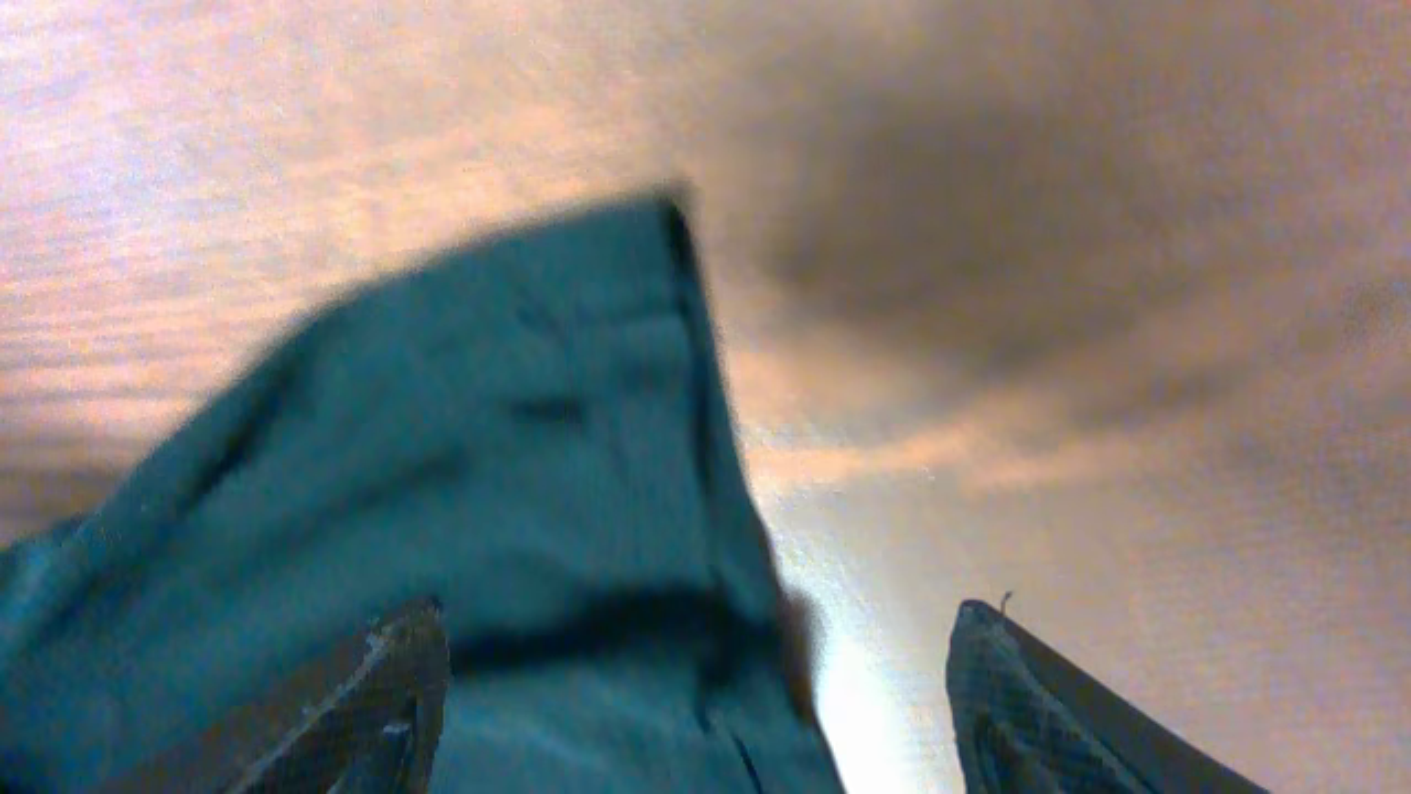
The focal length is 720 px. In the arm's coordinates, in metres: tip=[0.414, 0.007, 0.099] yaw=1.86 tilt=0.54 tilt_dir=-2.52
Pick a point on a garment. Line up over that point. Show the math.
Garment: at (468, 451)
Spot straight below the gripper: (774, 547)
Error right in the picture ~ -0.092 m
Error up in the picture ~ 0.026 m
Picture right, in the arm's axes = (cos(yaw), sin(yaw)) = (cos(1.86), sin(1.86)) = (-0.285, 0.958)
Picture up, in the arm's axes = (-sin(yaw), cos(yaw)) = (-0.958, -0.285)
Move = error right * picture right + error up * picture up = -0.092 * (-0.285, 0.958) + 0.026 * (-0.958, -0.285) = (0.001, -0.096) m
Target = tip + move = (0.414, 0.007) + (0.001, -0.096) = (0.415, -0.089) m
Distance to move = sqrt(0.001**2 + (-0.096)**2) = 0.096 m
Already lined up (within 0.02 m)? 0.096 >= 0.02, so no
